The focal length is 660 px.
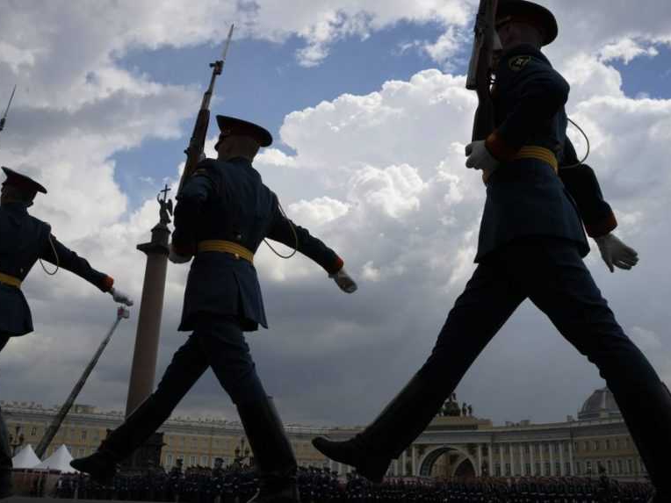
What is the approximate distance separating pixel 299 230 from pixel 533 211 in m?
2.30

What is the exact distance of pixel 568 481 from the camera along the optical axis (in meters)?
31.1

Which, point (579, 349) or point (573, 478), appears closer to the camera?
point (579, 349)

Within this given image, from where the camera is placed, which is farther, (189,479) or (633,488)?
(633,488)

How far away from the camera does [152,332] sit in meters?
22.1

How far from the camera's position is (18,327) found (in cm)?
523

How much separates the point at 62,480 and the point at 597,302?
29810 millimetres

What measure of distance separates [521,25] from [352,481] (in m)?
21.5

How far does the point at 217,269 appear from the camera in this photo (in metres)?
4.18

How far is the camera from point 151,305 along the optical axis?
22238mm

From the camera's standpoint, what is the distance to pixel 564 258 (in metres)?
3.03

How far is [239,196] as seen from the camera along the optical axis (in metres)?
4.41

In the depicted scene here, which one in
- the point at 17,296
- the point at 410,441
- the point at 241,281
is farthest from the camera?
the point at 17,296

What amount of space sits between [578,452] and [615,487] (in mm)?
56699

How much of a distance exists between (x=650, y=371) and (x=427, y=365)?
3.57ft

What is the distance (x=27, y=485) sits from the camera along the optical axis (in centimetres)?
2837

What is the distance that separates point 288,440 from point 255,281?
1.11 metres

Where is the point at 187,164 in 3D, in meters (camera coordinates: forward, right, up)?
(5.65, -1.27, 0.75)

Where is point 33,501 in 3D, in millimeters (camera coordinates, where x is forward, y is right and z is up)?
(6115, -2809, -2330)

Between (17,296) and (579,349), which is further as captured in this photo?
(17,296)

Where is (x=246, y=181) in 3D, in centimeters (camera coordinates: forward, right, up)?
(454, -62, 49)

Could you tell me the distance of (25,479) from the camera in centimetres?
2865

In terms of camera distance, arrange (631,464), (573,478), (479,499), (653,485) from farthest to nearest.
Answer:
1. (631,464)
2. (573,478)
3. (479,499)
4. (653,485)
